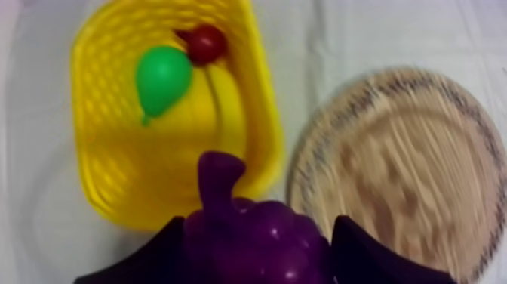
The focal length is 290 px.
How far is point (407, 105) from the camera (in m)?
0.35
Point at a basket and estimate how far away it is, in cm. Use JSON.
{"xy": [173, 166], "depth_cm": 35.1}
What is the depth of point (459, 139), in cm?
34.3
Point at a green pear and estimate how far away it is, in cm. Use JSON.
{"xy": [162, 75], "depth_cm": 31.9}
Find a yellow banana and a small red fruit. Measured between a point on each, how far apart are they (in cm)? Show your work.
Yellow banana: at (218, 106), depth ≈ 35.4 cm
Small red fruit: at (206, 43), depth ≈ 33.4 cm
Gap in the image plane ≈ 7.6 cm
Depth gap = 35.4 - 33.4 = 2.0 cm
Distance = sqrt(gap in the image plane^2 + depth gap^2) = sqrt(7.6^2 + 2.0^2) = 7.9 cm
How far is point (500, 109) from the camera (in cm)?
34.0
